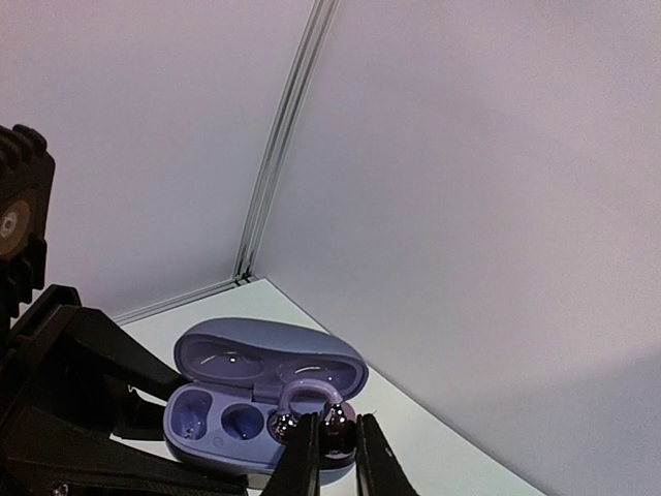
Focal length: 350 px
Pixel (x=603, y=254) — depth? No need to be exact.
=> 39 centimeters.
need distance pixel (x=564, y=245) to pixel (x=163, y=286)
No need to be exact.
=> 72 centimeters.
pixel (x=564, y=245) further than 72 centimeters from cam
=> No.
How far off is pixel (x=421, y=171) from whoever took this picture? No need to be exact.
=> 54 centimeters.
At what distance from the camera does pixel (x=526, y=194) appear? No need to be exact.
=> 45 centimeters.
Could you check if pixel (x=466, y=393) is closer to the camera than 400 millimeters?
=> No.
